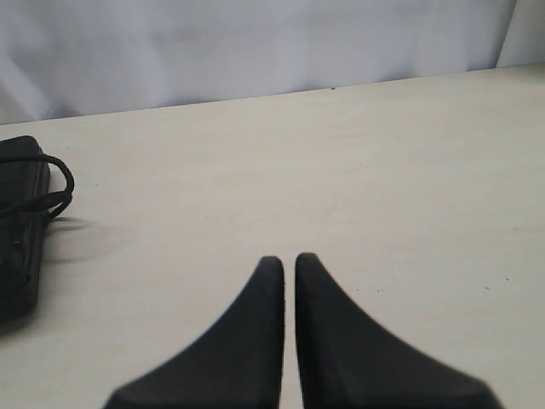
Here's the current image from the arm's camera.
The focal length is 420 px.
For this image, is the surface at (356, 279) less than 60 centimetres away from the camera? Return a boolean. true
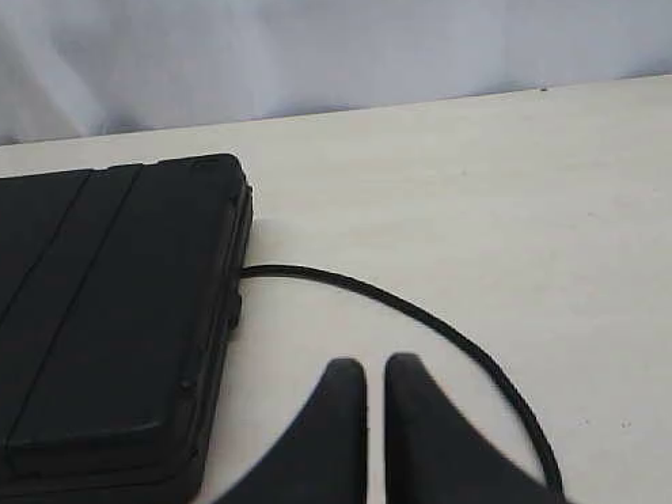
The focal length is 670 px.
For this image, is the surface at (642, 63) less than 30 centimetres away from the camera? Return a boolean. false
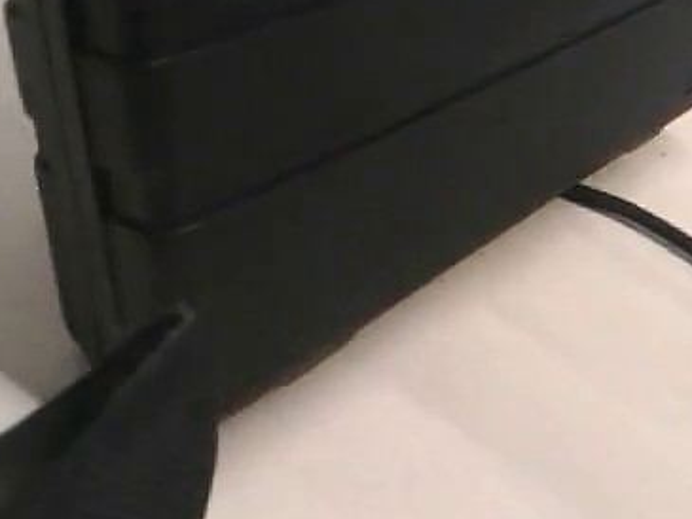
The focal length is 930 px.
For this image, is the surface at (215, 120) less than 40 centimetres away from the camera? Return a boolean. true
